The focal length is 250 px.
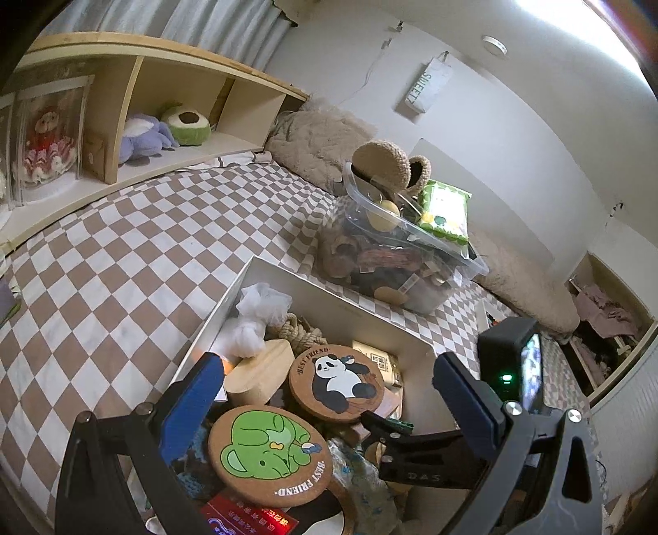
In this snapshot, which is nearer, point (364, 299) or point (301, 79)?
point (364, 299)

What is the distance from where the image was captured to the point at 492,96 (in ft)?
2.629

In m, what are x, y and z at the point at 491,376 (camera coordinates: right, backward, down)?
(0.095, -0.116, 0.054)

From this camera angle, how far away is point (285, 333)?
268 millimetres

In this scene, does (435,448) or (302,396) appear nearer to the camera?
(435,448)

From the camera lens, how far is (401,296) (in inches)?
22.32

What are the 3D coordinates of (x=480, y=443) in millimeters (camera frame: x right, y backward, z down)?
(52, -61, 54)

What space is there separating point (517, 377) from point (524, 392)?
0.036 ft

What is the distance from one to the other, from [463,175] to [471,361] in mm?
975

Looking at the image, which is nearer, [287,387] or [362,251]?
[287,387]

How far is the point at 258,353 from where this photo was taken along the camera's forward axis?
0.241 metres

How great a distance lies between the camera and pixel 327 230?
0.533 m

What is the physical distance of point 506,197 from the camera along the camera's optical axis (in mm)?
1064

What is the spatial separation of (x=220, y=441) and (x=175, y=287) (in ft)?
0.759

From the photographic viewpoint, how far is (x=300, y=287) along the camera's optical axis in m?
0.278

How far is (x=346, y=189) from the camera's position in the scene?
43.3 cm

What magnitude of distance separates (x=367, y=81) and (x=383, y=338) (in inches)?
48.05

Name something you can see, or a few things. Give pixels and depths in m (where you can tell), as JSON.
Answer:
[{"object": "wooden block", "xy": [255, 371], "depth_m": 0.218}, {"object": "panda coaster", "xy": [335, 383], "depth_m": 0.233}, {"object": "green coaster", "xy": [267, 451], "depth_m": 0.152}, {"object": "green wipes pack", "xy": [444, 210], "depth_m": 0.454}, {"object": "wooden shelf", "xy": [205, 142]}, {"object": "cream box", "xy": [370, 318], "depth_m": 0.298}]
